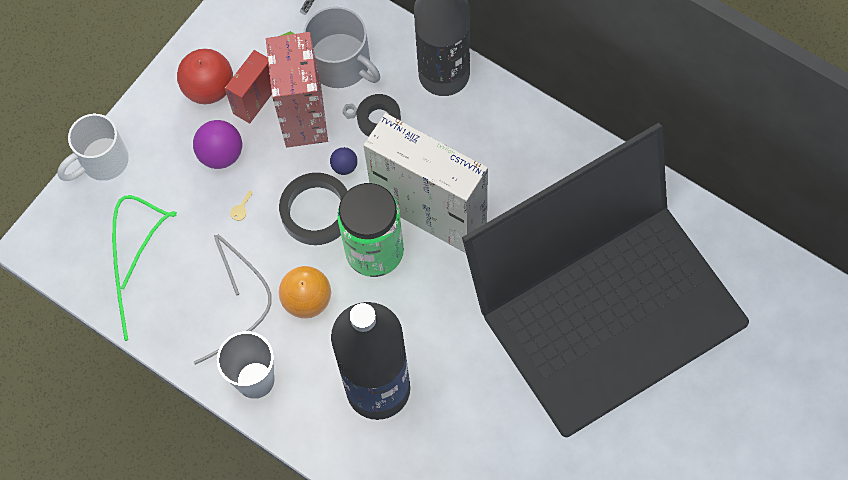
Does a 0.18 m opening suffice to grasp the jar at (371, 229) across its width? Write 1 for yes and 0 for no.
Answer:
1
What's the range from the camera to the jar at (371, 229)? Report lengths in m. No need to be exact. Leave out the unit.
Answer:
2.0
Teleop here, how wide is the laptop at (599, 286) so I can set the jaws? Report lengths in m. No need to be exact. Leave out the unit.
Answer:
0.3
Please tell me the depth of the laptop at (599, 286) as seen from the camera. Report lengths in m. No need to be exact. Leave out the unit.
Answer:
2.1
